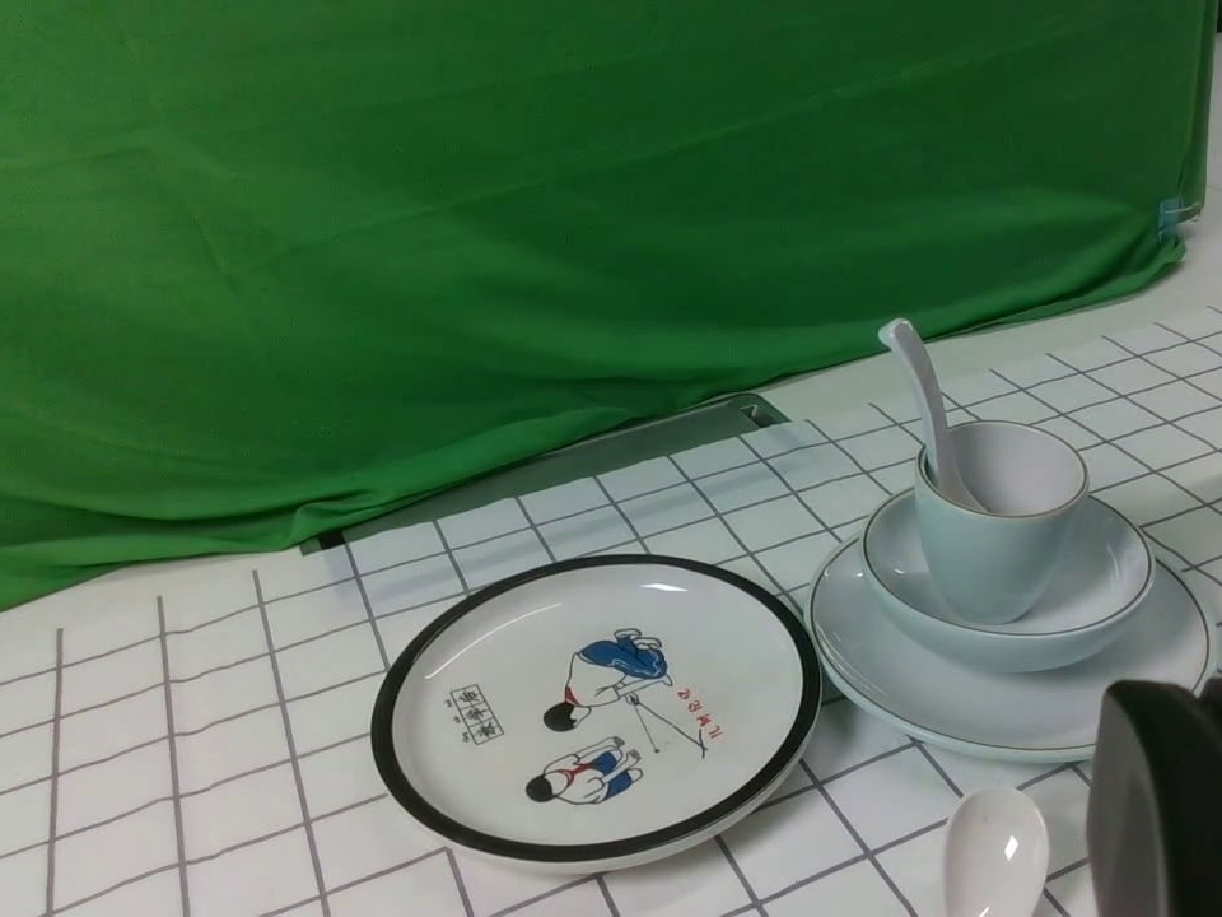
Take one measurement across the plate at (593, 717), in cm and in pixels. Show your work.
Real size ≈ 18.5 cm
Opposite edges: (380, 775), (811, 652)
Size in the image = √((811 - 380)² + (775 - 652)²) = 448 px
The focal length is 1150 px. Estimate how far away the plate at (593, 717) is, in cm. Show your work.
Distance = focal length · real size / size in the image = 1150 · 18.5 / 448 = 47.5 cm
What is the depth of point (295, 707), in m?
0.523
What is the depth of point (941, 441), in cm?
50.7
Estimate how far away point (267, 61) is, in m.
0.566
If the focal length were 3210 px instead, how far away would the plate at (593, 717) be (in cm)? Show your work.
Distance = focal length · real size / size in the image = 3210 · 18.5 / 448 = 132.6 cm
